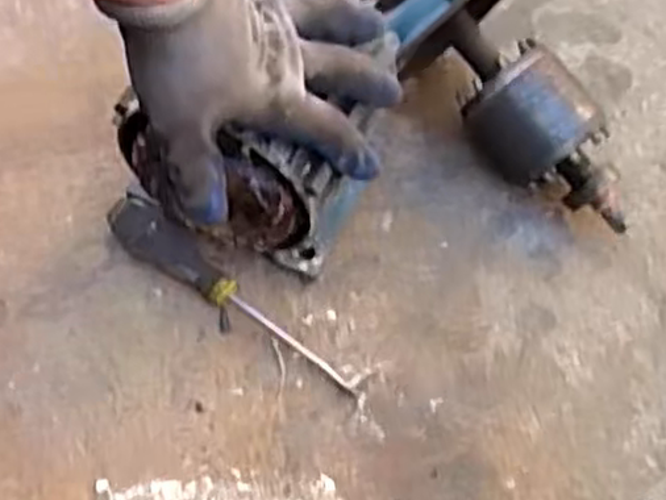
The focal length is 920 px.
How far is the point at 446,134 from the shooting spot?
2.145ft

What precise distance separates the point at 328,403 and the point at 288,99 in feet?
0.651

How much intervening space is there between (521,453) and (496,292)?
0.104 meters

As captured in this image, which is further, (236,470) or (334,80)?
(236,470)

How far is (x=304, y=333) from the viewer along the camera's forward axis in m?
0.580

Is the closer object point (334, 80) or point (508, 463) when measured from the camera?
point (334, 80)

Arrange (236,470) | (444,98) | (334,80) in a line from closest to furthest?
(334,80), (236,470), (444,98)

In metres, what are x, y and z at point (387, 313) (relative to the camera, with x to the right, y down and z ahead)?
(0.035, 0.041, 0.587)

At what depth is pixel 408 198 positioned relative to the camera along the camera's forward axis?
24.69 inches

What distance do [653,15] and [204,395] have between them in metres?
0.436

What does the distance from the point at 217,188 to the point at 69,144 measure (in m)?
0.215

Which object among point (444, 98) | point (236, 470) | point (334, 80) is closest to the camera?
point (334, 80)

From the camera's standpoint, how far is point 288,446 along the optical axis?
55.0 cm

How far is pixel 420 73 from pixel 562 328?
21.3 cm

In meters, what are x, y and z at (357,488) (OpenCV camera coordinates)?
(0.014, 0.140, 0.540)

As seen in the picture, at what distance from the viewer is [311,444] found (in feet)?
1.806

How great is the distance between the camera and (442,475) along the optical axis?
54.1cm

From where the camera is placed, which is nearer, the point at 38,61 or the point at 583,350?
the point at 583,350

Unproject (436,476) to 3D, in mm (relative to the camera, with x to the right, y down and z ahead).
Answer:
(60, 133, 541)

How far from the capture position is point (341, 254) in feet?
1.981

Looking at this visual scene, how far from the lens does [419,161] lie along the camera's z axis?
0.640 m

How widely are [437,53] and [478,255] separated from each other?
0.517 feet

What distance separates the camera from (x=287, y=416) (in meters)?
0.558
